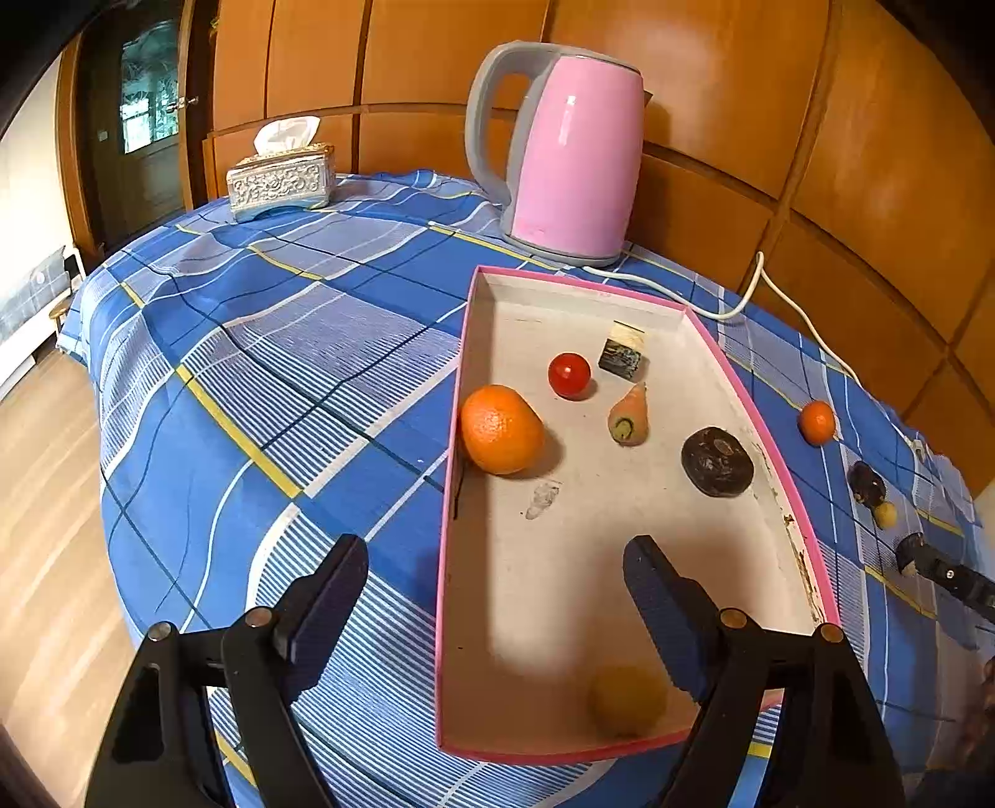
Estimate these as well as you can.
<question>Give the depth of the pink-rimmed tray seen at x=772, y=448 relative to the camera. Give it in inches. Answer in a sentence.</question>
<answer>The pink-rimmed tray seen at x=772, y=448 appears at a camera distance of 7.3 inches.</answer>
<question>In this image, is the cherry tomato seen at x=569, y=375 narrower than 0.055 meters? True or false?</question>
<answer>True.</answer>
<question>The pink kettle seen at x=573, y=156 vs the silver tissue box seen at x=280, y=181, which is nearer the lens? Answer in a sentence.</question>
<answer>Depth-wise, of the pink kettle seen at x=573, y=156 and the silver tissue box seen at x=280, y=181, the nearer is the pink kettle.</answer>
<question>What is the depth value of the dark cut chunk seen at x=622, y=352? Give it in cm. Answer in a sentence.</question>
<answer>The depth of the dark cut chunk seen at x=622, y=352 is 23.0 centimeters.</answer>
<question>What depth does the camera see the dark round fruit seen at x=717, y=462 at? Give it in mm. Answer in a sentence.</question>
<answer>From the lens, the dark round fruit seen at x=717, y=462 is about 177 millimeters away.</answer>
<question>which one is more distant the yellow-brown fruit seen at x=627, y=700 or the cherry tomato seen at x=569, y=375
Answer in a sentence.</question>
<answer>In this photo, of the yellow-brown fruit seen at x=627, y=700 and the cherry tomato seen at x=569, y=375, the more distant one is the cherry tomato.</answer>
